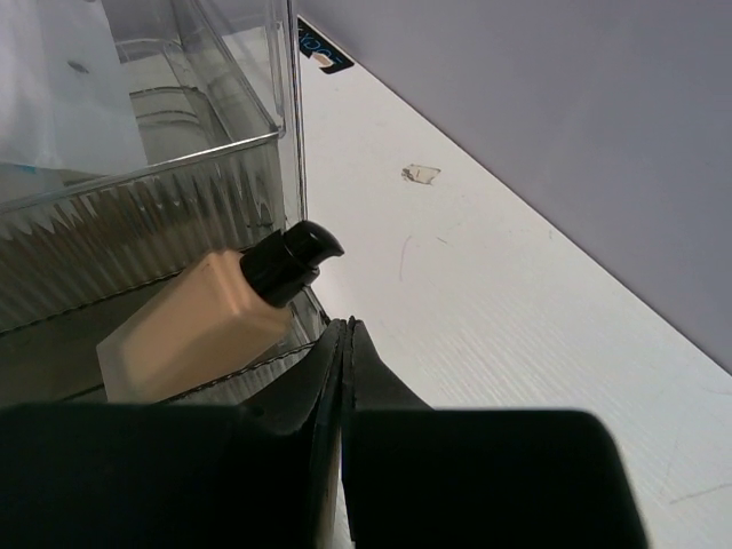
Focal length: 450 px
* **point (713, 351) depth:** 285 mm
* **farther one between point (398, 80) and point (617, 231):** point (398, 80)
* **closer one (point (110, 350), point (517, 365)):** point (110, 350)
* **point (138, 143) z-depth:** 156 mm
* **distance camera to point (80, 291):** 150 mm
